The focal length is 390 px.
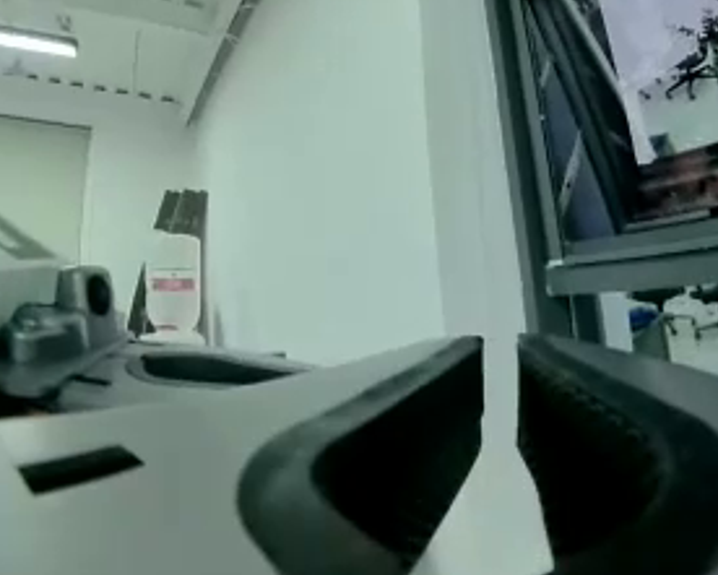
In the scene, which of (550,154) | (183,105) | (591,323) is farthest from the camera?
(183,105)

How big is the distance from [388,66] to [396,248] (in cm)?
41.7

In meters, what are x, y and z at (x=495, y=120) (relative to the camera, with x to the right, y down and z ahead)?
(0.301, -0.371, 0.803)

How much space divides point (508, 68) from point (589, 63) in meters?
0.203

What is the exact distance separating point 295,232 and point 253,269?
0.571 metres

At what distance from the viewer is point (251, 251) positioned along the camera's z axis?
1.916 m

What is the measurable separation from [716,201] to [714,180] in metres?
0.041

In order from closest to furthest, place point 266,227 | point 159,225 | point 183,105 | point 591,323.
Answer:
point 591,323
point 266,227
point 159,225
point 183,105

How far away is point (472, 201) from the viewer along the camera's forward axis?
762 mm

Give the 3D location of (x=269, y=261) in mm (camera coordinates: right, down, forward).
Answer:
(-356, -95, 1657)

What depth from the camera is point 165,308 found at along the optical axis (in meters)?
1.985

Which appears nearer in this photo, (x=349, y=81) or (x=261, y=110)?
(x=349, y=81)

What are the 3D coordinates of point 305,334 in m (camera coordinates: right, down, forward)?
(-0.169, 0.149, 1.354)

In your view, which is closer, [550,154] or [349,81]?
[550,154]

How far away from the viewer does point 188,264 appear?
6.664 ft

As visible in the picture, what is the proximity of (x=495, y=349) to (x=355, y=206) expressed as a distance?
475 mm

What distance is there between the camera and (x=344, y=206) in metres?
1.034

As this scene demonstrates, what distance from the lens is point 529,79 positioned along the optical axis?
30.00 inches

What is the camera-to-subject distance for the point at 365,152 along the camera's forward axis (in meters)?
0.921

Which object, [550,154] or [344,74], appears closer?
[550,154]

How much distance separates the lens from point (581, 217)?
29.76 inches

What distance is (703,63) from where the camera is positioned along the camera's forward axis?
449 mm

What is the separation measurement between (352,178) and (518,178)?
1.374ft
